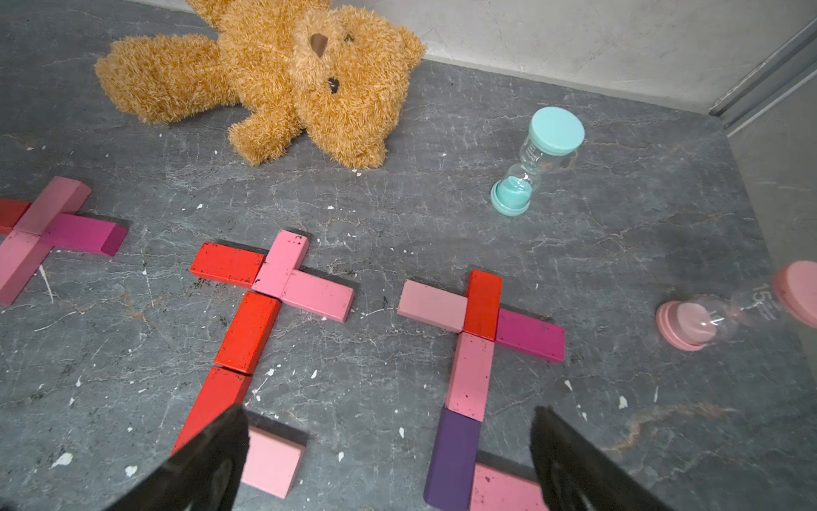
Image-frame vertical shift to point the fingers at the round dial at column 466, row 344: Not in frame.
